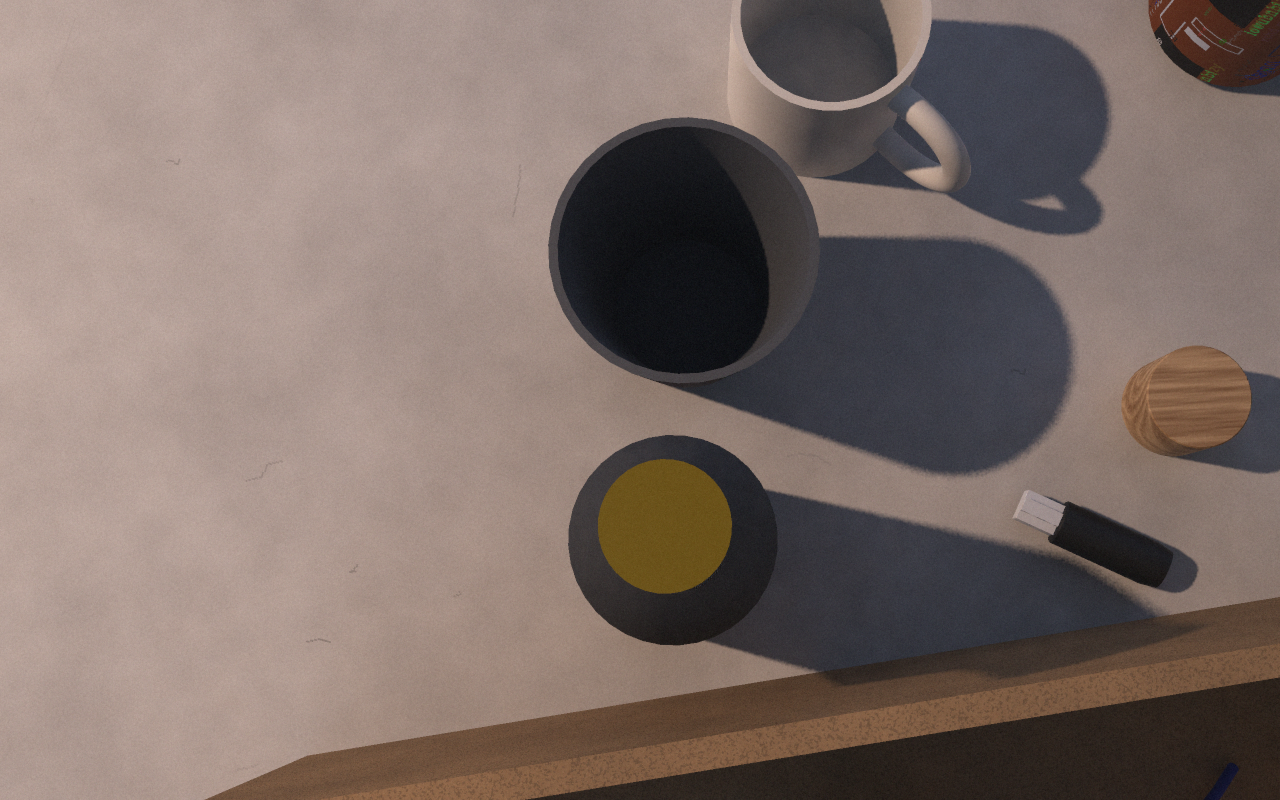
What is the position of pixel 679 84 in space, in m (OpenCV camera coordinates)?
(0.016, -0.124, 0.581)

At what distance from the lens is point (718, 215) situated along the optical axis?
53.7cm

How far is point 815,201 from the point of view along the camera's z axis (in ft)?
1.878

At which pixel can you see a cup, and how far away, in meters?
[684,250], 0.568 meters

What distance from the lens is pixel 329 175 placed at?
582mm

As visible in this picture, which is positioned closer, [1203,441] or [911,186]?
[1203,441]

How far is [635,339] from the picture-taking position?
56.4 centimetres

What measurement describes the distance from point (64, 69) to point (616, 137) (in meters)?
0.260

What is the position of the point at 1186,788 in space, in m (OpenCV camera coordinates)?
(0.199, 0.142, 0.536)

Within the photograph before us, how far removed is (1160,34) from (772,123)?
16.2 cm

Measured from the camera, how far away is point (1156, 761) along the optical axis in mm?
538

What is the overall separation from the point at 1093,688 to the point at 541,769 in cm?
14.4

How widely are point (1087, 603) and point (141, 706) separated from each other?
358 mm

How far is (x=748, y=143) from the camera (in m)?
0.468

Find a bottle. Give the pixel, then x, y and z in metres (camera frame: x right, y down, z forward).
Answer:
(672, 540), at (0.007, 0.031, 0.328)

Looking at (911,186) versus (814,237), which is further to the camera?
(911,186)

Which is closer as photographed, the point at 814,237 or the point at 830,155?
the point at 814,237

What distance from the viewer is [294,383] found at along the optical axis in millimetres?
572

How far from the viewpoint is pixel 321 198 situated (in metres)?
0.581
